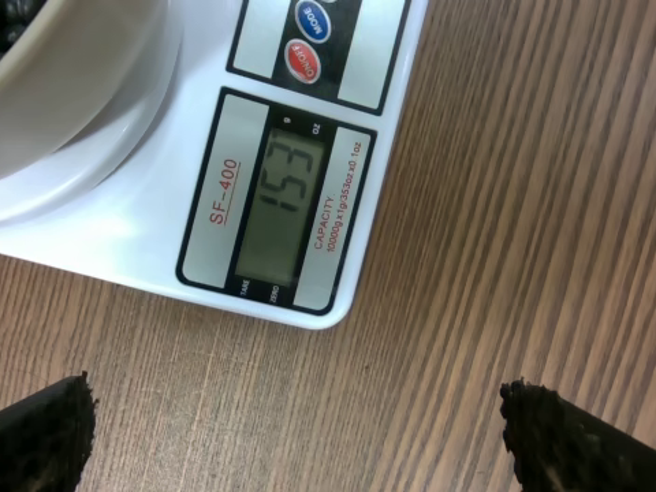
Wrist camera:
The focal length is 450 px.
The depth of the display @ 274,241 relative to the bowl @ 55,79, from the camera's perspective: farther.
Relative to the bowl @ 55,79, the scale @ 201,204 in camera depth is farther.
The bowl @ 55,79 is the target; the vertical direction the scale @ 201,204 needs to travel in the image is up.
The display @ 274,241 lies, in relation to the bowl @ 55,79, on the right side of it in the image.
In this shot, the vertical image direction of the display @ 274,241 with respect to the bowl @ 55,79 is down.
